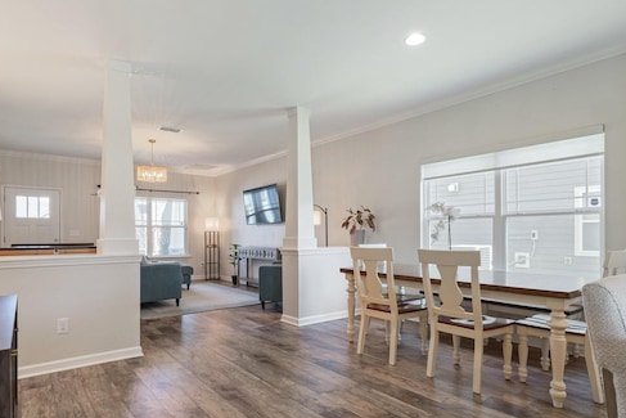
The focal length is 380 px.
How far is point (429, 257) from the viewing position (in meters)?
2.79

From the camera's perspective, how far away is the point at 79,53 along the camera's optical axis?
314 centimetres

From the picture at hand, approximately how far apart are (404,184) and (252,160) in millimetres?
3799

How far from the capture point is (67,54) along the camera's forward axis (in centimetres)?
315

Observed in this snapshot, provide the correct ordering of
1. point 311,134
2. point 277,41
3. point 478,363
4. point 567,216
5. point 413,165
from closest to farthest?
point 478,363, point 277,41, point 567,216, point 413,165, point 311,134

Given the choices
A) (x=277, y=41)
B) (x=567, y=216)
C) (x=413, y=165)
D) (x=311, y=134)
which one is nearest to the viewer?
(x=277, y=41)

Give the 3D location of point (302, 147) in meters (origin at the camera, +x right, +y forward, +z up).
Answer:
(-0.14, 4.72, 0.75)

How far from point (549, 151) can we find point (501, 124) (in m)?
0.52

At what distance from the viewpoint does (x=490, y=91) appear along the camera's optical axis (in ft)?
13.9

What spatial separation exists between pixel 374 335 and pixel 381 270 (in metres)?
0.82

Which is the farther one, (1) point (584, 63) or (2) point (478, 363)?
(1) point (584, 63)

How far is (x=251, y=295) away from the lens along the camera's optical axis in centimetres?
657

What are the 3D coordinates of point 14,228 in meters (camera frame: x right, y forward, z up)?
(-5.53, 6.55, -0.35)

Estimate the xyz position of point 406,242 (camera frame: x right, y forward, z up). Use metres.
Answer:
(1.17, 4.95, -0.44)

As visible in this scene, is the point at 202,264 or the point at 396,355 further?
the point at 202,264

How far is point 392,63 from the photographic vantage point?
361 cm

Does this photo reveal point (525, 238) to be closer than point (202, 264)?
Yes

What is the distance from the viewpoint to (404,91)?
4.32 metres

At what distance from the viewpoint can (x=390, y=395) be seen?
2.50 m

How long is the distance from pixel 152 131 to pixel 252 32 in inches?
129

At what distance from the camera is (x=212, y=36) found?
3027 millimetres

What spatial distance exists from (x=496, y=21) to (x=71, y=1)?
9.75ft

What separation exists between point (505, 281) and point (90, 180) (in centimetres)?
757
